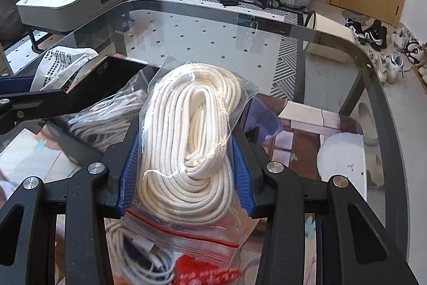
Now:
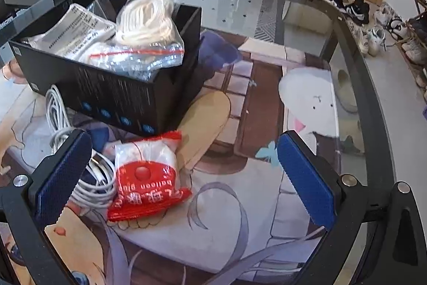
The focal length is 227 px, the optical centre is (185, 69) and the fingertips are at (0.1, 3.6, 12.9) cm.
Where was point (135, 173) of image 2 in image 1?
[193, 262]
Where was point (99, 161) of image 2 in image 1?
[156, 251]
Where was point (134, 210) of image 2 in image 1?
out of view
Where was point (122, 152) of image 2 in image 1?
[180, 245]
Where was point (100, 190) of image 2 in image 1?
[158, 277]
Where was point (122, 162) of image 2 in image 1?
[180, 254]
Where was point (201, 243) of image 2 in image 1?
out of view
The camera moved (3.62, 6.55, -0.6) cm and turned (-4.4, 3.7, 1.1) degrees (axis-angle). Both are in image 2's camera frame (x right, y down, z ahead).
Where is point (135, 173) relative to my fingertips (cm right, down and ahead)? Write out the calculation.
Match in image 1: (193, 262)
Lens distortion: too large to triangulate
Depth ≈ 14.5 cm
Right of the camera ≈ -3.5 cm
Down from the camera ≈ 7.3 cm
From the fingertips = (right, down, depth) − fingertips = (-3.5, 7.3, 14.5) − (0.1, 3.6, 12.9) = (-3.6, 3.7, 1.6) cm
Is that point where the fingertips would close? no
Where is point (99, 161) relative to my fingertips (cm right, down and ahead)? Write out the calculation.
Match in image 1: (156, 251)
Lens distortion: too large to triangulate
Depth ≈ 16.1 cm
Right of the camera ≈ -6.8 cm
Down from the camera ≈ 7.3 cm
From the fingertips = (right, down, depth) − fingertips = (-6.8, 7.3, 16.1) − (0.1, 3.6, 12.9) = (-6.9, 3.7, 3.2) cm
Is that point where the fingertips would close? no
